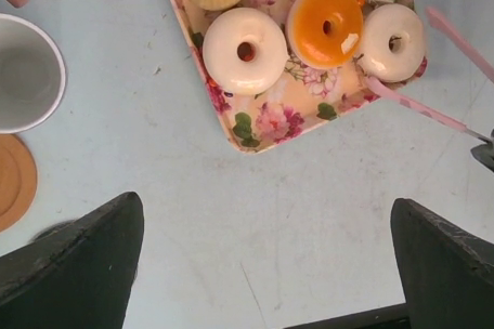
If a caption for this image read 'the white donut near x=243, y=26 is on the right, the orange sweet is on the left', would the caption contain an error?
yes
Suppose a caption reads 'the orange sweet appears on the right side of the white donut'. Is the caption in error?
no
